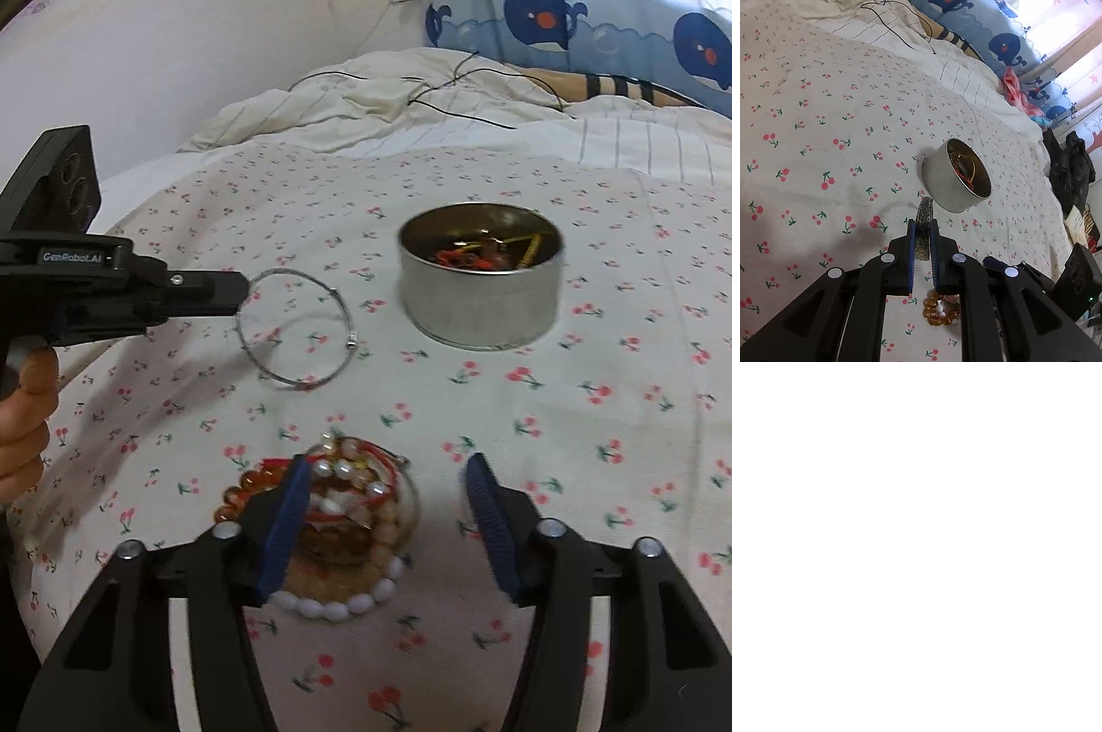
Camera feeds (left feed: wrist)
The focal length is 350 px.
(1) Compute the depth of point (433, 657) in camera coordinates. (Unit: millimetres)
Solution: about 86 millimetres
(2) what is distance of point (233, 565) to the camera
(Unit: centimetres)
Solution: about 6.7 centimetres
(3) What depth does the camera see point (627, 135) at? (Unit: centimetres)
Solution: about 32.8 centimetres
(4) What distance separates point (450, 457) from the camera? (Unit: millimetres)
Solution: about 138 millimetres
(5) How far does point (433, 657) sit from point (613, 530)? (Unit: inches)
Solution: about 3.2 inches
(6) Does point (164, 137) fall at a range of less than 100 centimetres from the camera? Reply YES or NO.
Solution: YES
